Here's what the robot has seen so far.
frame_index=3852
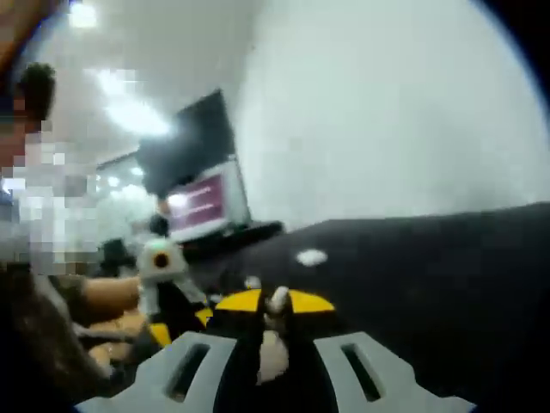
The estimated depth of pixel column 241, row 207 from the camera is 2600 mm.
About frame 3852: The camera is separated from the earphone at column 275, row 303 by 109 mm.
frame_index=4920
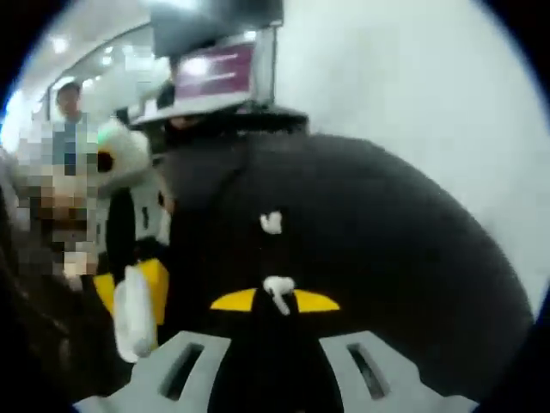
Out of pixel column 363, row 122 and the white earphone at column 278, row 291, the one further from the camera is pixel column 363, row 122.
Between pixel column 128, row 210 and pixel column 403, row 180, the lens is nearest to pixel column 128, row 210.
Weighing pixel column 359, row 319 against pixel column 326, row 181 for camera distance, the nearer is pixel column 359, row 319.
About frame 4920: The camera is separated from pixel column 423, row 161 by 404 mm.
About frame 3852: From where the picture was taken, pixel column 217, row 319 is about 70 mm away.
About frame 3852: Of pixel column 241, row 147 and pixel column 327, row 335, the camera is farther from pixel column 241, row 147.
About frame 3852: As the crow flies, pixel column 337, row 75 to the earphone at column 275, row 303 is 762 mm.
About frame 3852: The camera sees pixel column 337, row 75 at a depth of 544 mm.
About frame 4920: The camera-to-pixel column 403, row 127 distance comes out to 454 mm.
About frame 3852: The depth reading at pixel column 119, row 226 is 2130 mm.
